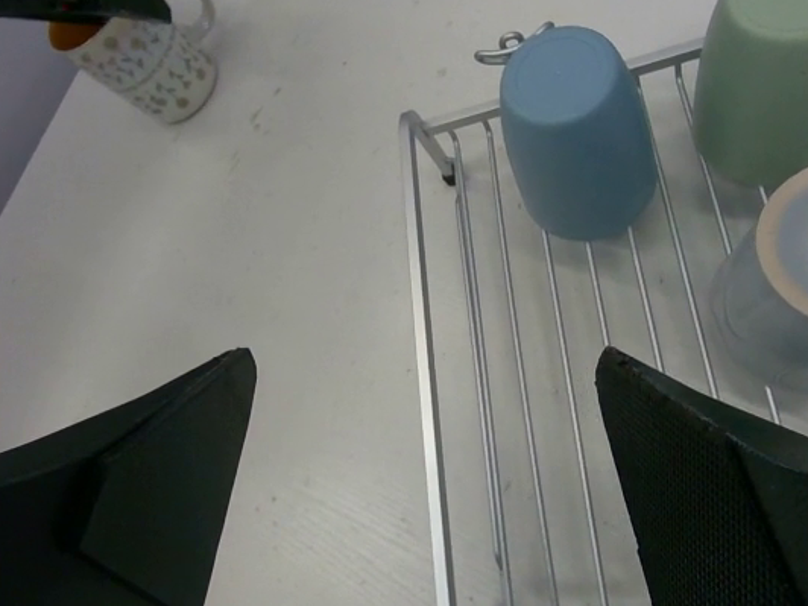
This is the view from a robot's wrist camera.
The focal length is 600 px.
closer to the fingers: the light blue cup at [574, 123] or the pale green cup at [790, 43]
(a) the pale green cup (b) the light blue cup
b
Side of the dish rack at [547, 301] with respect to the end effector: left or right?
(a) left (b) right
b
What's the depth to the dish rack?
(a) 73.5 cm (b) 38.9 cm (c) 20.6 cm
b
